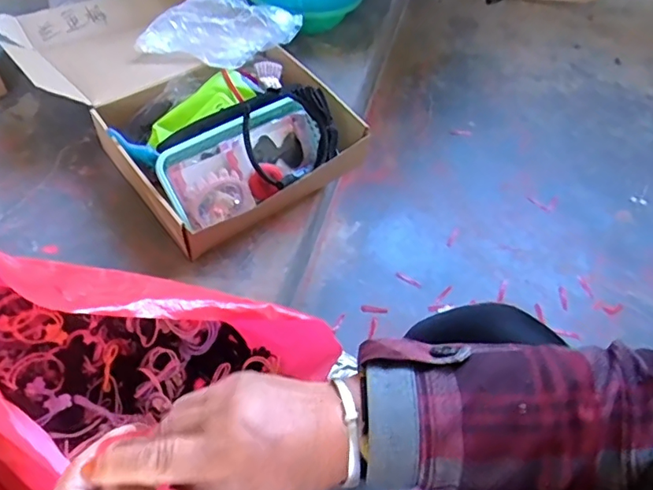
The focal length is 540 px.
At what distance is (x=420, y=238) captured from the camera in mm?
1078

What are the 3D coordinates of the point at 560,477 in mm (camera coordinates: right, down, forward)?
(132, 131, 312)

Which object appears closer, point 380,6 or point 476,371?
point 476,371

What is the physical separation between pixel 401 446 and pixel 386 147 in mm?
993

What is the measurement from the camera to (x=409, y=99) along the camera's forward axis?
1318mm

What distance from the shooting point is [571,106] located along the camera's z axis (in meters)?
1.362

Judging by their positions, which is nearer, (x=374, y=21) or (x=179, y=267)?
(x=179, y=267)

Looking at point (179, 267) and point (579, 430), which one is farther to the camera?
point (179, 267)

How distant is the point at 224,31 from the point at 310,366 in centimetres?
59.6

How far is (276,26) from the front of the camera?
89.6 centimetres

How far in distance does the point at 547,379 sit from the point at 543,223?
2.847 feet

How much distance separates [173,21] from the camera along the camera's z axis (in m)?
0.901

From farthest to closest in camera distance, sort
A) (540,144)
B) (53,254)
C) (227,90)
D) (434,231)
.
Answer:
(540,144), (434,231), (227,90), (53,254)

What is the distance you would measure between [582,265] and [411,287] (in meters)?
0.353

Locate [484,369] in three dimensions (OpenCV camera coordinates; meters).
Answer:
(0.096, 0.075, 0.332)

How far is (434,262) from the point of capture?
3.390 ft

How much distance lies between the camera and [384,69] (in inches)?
51.57

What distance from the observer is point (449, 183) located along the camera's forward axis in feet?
3.811

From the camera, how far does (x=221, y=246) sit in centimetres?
76.7

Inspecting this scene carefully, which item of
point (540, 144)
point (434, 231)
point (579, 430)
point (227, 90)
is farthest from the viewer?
point (540, 144)

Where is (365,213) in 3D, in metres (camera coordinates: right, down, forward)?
(0.078, -0.063, 1.099)

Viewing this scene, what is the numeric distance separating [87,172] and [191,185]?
0.705 ft

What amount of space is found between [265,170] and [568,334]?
60.8cm
